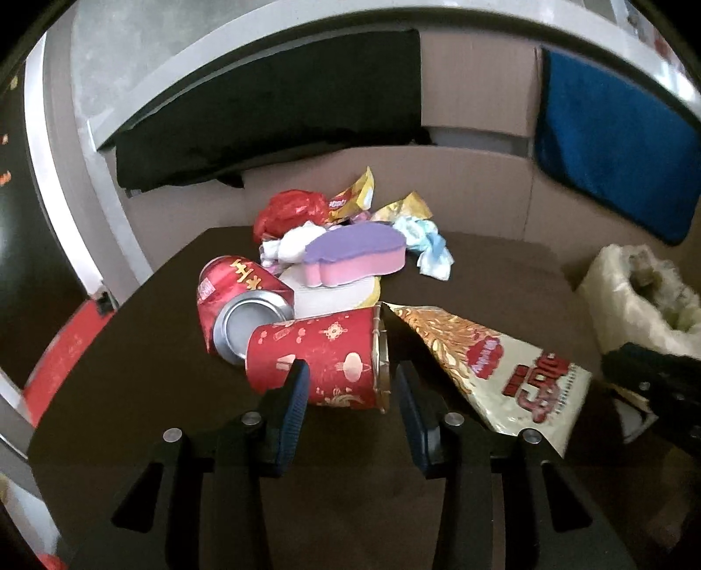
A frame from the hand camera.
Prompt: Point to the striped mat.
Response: This image doesn't seem to have a striped mat in it.

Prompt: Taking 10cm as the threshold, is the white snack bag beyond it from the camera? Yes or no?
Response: yes

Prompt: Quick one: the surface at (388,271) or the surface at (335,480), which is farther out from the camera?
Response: That would be the surface at (388,271).

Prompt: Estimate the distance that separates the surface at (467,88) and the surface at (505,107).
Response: I'd say 5.1cm.

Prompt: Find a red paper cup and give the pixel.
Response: (324,360)

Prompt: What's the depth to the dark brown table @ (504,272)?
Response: The depth is 26.8cm.

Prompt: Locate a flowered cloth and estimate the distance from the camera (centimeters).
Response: I can't find the flowered cloth in this picture.

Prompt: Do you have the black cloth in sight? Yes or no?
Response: yes

